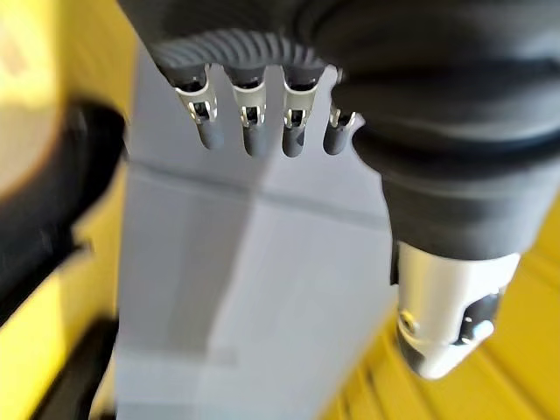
<question>distance camera the housing seen at (44, 201)
In millimeters, please.</question>
<answer>208</answer>
<question>Can you tell if point (312, 336) is closer to the camera than point (429, 356)?</question>
<answer>No.</answer>
<question>From the camera, how far is point (177, 268)? In millimeters, please.</question>
<answer>754</answer>
<question>Does the camera see point (339, 317) at a greater distance than point (362, 141)?</question>
<answer>Yes.</answer>
<question>Work out how far point (304, 43) is from the camera's viewpoint. In millimeters, please.</question>
<answer>54</answer>
<question>How far off is point (362, 141) from the housing seen at (44, 201)? In millimeters, please.</question>
<answer>255</answer>
<question>So how far away from us is point (370, 157) in this picture? In millimeters, please.</question>
<answer>62</answer>
<question>how far point (339, 317) from point (370, 157)
In millimeters, please.</question>
<answer>1008</answer>
